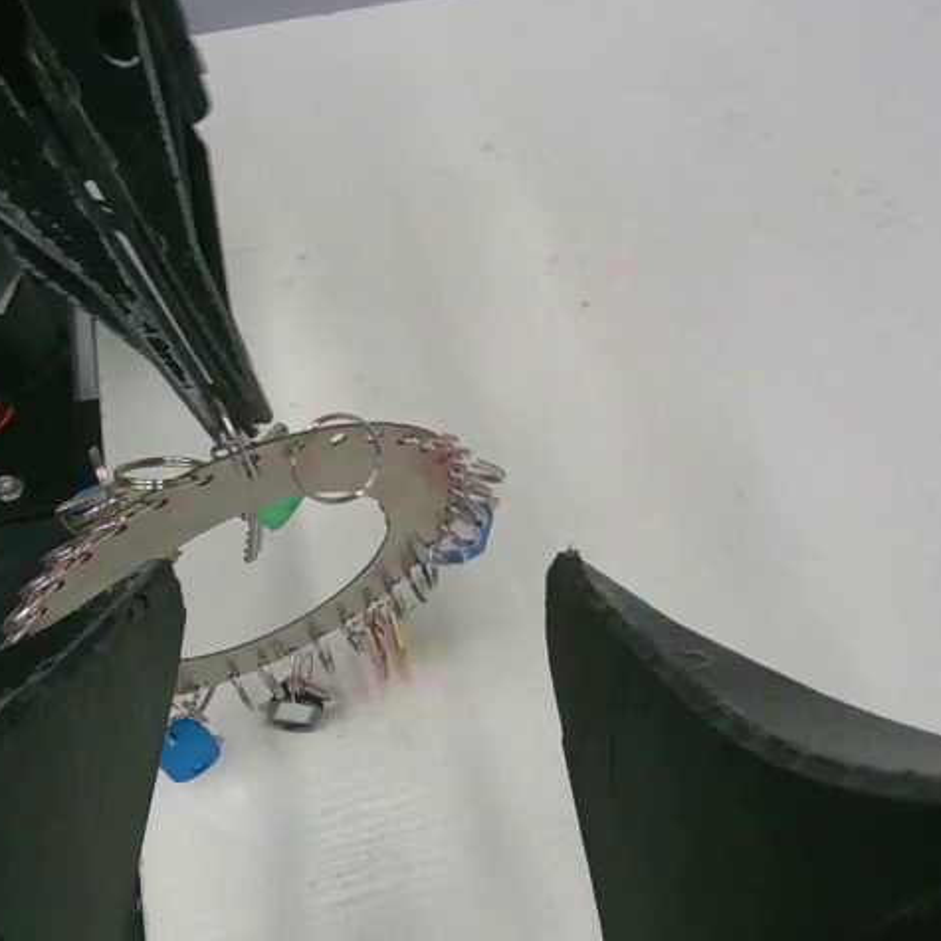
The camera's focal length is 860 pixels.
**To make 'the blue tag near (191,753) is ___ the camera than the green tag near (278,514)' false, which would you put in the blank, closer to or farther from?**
Closer to

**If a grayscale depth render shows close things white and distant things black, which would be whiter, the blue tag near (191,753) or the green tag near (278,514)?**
The green tag

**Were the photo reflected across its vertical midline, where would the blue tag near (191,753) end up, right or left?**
Right

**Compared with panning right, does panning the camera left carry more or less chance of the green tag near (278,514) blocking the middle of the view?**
More

